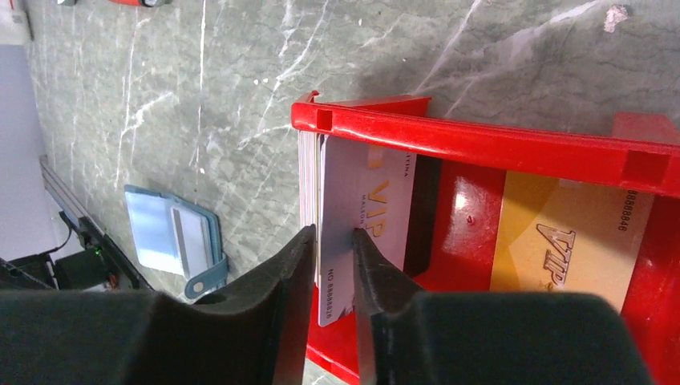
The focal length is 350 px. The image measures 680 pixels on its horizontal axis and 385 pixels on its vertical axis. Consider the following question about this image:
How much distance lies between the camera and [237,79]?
0.266 metres

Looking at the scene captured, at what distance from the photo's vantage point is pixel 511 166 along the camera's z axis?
0.283 ft

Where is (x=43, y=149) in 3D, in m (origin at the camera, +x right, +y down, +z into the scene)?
(-0.602, -0.082, 0.684)

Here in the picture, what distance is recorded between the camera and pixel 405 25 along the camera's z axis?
17.6 cm

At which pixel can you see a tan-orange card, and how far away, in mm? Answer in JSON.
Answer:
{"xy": [561, 241], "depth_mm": 147}

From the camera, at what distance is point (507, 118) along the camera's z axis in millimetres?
159

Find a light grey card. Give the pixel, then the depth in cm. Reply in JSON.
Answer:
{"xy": [377, 208], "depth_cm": 15.6}

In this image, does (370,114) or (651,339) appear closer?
(370,114)

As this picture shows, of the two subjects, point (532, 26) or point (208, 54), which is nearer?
point (532, 26)

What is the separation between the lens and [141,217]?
0.397 meters

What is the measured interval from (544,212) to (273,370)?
0.435 ft

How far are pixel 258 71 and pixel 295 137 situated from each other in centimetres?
5.6

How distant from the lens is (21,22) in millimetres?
511

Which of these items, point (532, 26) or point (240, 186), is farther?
point (240, 186)

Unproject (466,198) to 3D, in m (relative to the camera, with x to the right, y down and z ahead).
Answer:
(0.059, 0.004, 0.172)

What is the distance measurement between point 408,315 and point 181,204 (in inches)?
14.80

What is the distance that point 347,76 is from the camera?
205 millimetres

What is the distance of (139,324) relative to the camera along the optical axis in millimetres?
31

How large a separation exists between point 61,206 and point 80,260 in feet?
0.723
